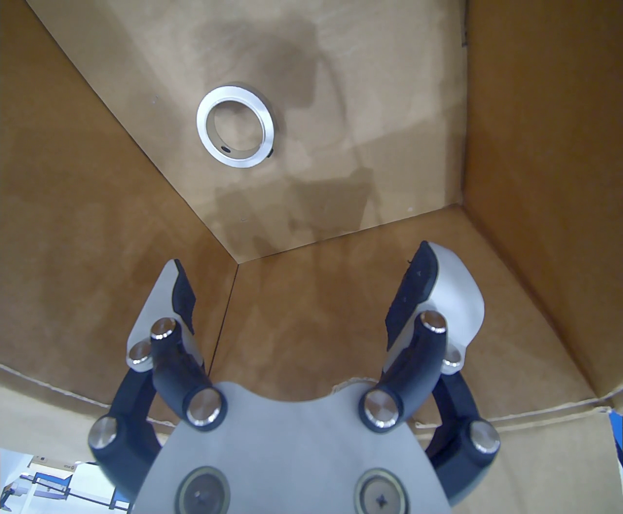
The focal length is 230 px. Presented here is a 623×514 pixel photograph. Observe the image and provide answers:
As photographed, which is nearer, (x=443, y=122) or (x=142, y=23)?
(x=142, y=23)

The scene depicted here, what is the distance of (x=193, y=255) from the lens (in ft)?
0.64

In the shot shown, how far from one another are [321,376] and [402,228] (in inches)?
5.24

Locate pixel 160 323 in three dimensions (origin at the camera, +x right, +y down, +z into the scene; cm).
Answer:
(-5.0, 2.7, 8.2)

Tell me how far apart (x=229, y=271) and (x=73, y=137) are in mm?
150

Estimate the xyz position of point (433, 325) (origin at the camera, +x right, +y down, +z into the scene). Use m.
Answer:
(0.044, 0.026, 0.075)

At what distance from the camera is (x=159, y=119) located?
0.500 ft

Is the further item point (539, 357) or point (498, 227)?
point (498, 227)

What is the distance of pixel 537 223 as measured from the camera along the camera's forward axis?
0.11 m

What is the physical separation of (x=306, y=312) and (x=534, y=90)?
17.7 cm

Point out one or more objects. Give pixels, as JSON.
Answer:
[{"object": "metal ring", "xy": [237, 126]}]

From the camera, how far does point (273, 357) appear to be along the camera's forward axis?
16.4 centimetres

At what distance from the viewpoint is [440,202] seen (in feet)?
0.62

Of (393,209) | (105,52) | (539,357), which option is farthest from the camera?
(393,209)

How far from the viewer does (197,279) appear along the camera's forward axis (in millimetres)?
192

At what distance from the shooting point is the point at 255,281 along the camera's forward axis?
0.732 feet

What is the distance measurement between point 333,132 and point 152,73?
0.384 feet

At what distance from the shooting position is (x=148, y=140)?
0.533 feet
